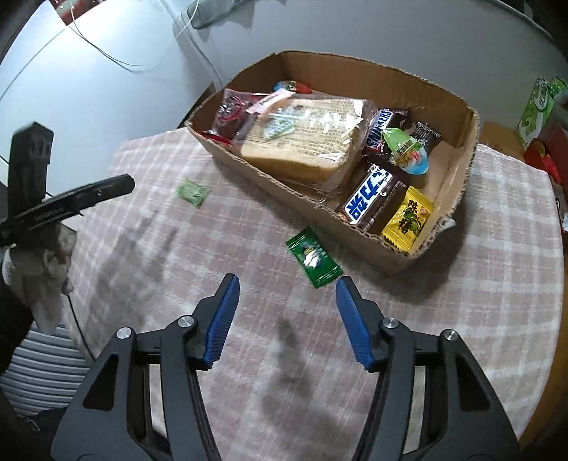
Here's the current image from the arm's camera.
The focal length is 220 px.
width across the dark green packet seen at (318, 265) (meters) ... 0.022
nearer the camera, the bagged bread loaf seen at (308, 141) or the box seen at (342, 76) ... bagged bread loaf
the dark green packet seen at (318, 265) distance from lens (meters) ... 0.167
